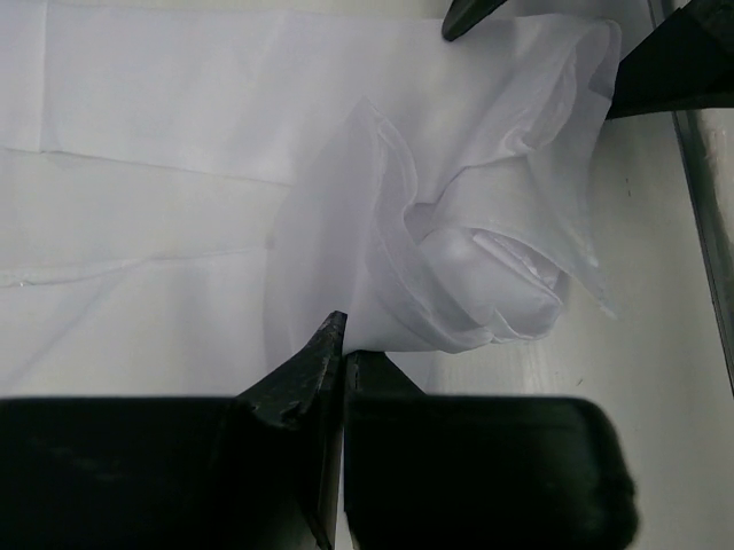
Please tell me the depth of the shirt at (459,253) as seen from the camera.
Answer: about 0.163 m
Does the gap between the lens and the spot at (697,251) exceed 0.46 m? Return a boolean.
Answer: false
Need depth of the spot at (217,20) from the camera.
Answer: about 0.244 m
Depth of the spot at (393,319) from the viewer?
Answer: about 0.119 m
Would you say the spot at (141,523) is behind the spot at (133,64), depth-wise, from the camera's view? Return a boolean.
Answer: false
